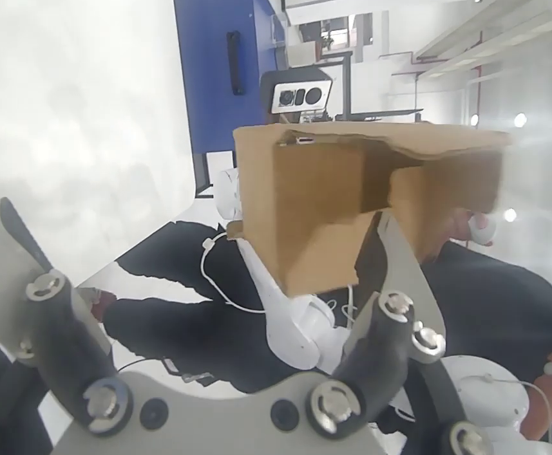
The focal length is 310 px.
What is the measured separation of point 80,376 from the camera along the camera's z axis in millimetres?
60

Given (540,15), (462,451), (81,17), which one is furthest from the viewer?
(540,15)

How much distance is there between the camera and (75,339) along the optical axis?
0.064 metres

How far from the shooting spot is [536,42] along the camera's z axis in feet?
17.139

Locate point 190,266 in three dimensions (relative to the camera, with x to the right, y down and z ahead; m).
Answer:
(-0.269, 0.123, 0.960)

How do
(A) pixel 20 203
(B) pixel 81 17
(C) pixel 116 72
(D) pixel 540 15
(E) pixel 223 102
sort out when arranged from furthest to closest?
(D) pixel 540 15
(E) pixel 223 102
(C) pixel 116 72
(B) pixel 81 17
(A) pixel 20 203

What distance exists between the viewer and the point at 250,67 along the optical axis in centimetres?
68.5

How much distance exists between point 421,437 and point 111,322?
1.097 meters

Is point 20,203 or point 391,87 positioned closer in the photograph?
point 20,203

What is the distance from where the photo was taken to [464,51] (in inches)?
251.72

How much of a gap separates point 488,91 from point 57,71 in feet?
25.807

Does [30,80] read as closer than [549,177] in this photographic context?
Yes

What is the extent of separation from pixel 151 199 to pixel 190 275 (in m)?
0.490

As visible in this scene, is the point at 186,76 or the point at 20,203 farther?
the point at 186,76

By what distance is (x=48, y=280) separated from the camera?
0.239ft

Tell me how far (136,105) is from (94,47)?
0.113 m

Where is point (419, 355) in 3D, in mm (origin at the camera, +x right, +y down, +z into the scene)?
(36, 32, 86)

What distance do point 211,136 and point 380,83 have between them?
23.265ft

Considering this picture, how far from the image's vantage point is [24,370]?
7.3cm

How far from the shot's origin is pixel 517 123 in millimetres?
5719

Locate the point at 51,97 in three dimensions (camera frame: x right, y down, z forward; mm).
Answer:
(-254, -148, 300)

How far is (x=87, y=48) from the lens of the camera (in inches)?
13.78
